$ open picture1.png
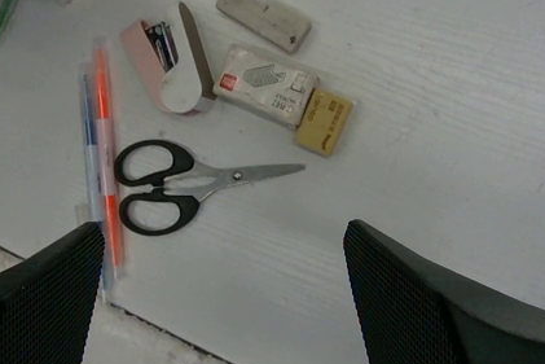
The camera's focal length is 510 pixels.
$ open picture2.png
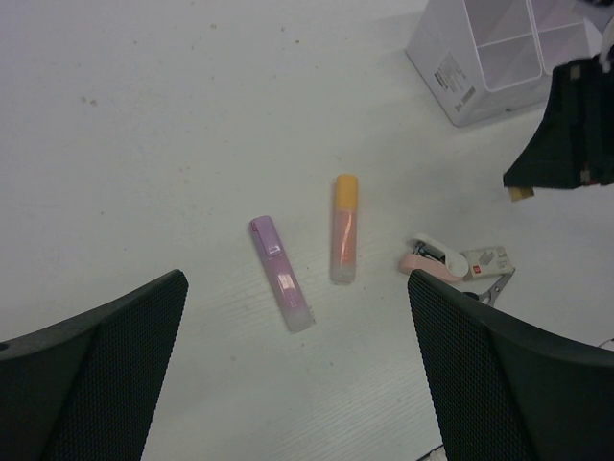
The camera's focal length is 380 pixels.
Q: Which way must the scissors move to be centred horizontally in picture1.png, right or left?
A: right
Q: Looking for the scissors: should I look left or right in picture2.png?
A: right
